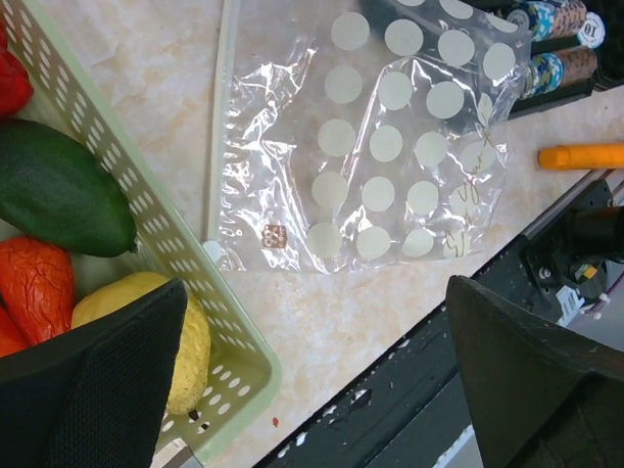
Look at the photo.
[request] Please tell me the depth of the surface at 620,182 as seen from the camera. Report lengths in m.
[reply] Approximately 0.590 m.
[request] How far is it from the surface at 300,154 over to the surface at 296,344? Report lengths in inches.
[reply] Approximately 6.1 in.
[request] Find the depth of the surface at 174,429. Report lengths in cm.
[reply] Approximately 25.9 cm.
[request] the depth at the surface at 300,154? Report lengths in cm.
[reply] Approximately 36.4 cm.
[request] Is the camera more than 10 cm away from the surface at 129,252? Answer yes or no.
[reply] Yes.
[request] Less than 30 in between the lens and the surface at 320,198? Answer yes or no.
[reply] Yes.
